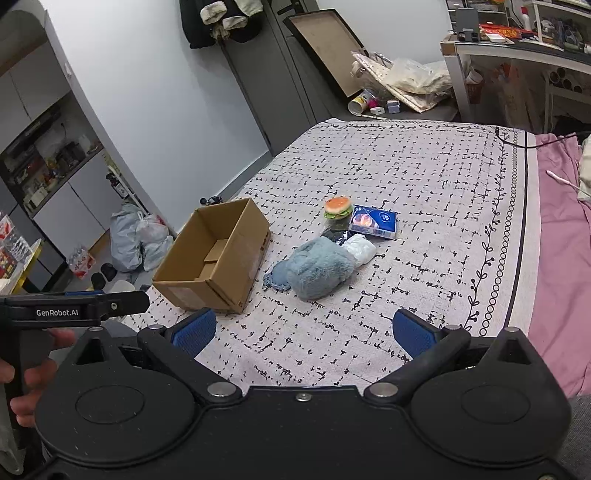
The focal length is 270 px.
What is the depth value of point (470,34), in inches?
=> Roughly 17.0 in from the viewpoint.
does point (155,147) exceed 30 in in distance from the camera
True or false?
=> true
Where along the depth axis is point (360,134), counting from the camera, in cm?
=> 71.6 cm.
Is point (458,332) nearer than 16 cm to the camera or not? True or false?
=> true
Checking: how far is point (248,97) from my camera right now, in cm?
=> Roughly 163.5 cm from the viewpoint.
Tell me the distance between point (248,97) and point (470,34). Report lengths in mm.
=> Roughly 1503 mm in a straight line.
